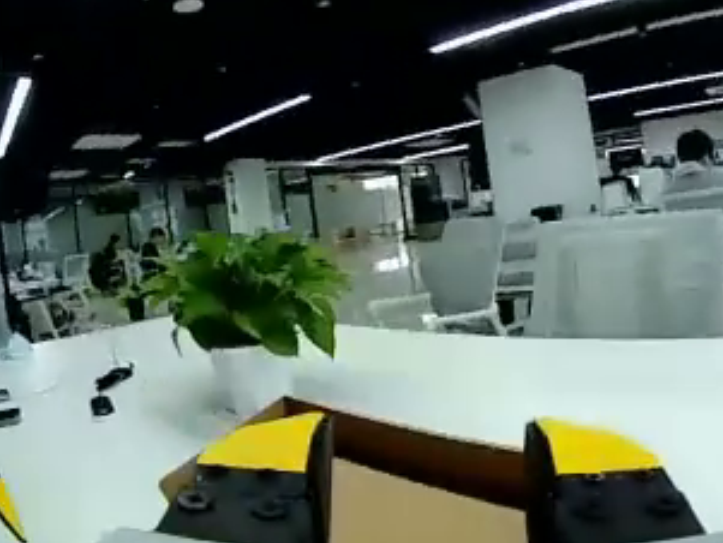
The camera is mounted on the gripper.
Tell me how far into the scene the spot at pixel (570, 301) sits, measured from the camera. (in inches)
42
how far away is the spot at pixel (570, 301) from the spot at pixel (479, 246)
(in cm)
95
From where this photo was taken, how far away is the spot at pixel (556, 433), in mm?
101
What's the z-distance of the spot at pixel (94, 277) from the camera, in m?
5.38
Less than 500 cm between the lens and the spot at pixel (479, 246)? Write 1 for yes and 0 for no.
1
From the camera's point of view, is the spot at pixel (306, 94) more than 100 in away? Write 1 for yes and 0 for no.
1
